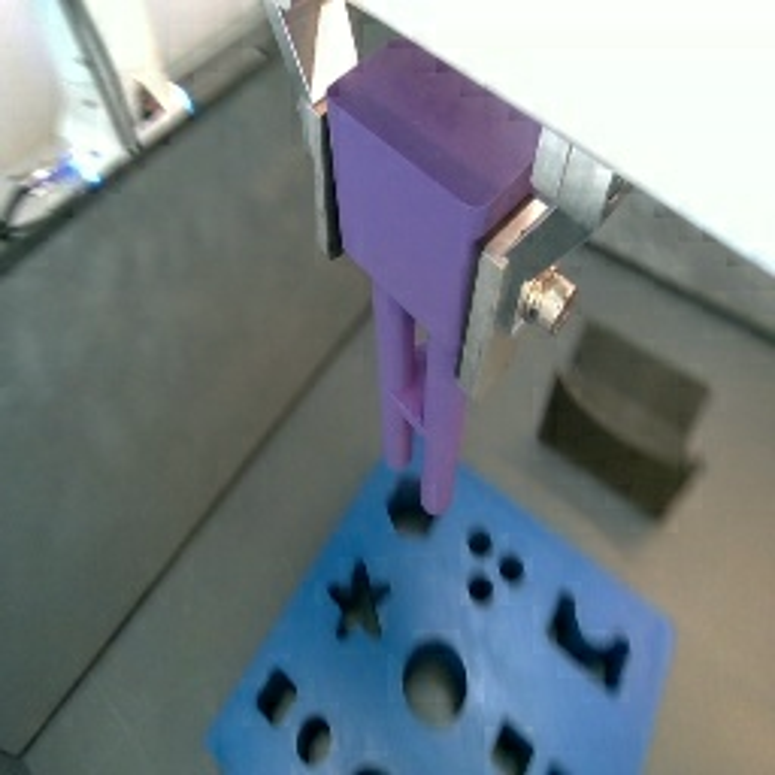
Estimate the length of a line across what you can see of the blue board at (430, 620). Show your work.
Physical size ~ 26.5 cm
Edges: (283, 620), (664, 620)
Apparent size = 664 - 283 = 381 px
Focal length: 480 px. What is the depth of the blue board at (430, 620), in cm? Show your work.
Depth = focal length * physical size / apparent size = 480 * 26.5 / 381 = 33.4 cm
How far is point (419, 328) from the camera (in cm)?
52.3
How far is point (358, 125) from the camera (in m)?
0.127
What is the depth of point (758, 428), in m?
0.448
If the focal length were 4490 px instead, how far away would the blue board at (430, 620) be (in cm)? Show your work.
Depth = focal length * physical size / apparent size = 4490 * 26.5 / 381 = 312.3 cm
